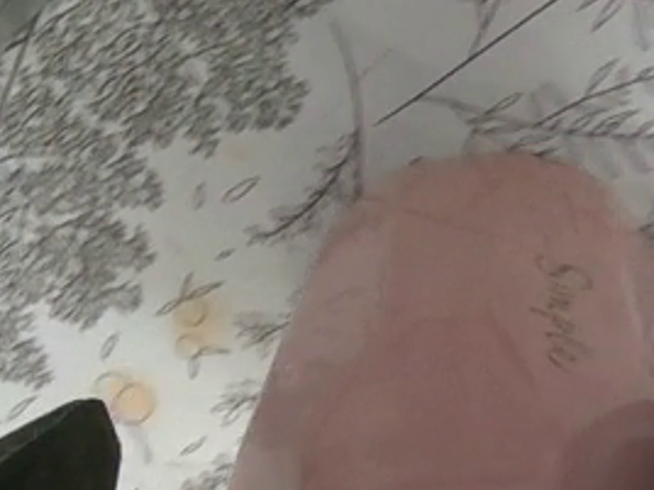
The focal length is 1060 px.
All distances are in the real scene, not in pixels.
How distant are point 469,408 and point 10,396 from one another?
16.6cm

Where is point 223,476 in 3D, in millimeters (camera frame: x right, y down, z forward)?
(-25, 58, 264)

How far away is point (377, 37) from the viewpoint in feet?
0.716

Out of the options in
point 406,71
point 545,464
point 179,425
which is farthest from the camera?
point 179,425

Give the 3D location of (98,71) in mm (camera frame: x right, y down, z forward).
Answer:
(-48, -37, 231)

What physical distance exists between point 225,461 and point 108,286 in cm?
5.2

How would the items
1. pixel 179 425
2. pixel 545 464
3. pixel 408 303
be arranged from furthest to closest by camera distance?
pixel 179 425
pixel 408 303
pixel 545 464

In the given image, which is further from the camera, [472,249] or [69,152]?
[69,152]

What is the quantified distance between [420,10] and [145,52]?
5.9cm

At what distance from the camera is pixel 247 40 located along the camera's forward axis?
223 millimetres

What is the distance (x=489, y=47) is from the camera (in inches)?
8.47

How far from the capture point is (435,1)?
8.41 inches

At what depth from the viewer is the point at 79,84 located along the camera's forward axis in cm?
23.3

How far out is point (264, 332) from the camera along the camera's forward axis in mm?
247

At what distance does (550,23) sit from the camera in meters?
0.211

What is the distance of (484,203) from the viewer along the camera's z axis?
0.172m

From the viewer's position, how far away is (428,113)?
22.2 centimetres

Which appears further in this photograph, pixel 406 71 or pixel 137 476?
pixel 137 476

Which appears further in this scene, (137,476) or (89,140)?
(137,476)

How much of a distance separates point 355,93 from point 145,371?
0.282 feet

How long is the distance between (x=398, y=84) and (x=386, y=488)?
11.7 cm

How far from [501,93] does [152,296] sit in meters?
0.093

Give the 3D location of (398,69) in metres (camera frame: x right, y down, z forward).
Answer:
(0.015, -0.036, 0.220)
